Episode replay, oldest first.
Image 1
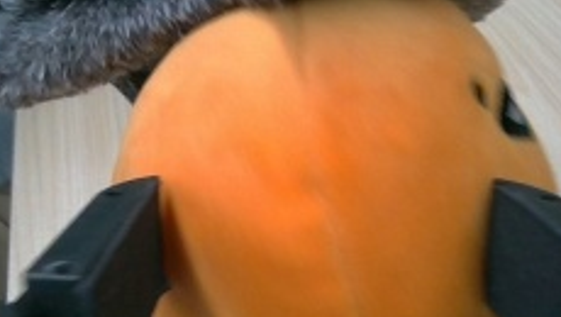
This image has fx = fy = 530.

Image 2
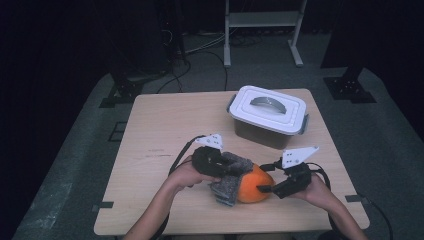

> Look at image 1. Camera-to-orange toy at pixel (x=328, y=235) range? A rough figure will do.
80 mm
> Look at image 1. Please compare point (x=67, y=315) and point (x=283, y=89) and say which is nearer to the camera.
point (x=67, y=315)
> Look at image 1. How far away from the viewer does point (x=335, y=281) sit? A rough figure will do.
80 mm
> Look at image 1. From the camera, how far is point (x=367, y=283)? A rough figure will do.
80 mm
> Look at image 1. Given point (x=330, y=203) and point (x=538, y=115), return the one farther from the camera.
point (x=538, y=115)
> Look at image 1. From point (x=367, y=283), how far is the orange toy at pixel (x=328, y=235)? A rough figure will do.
10 mm
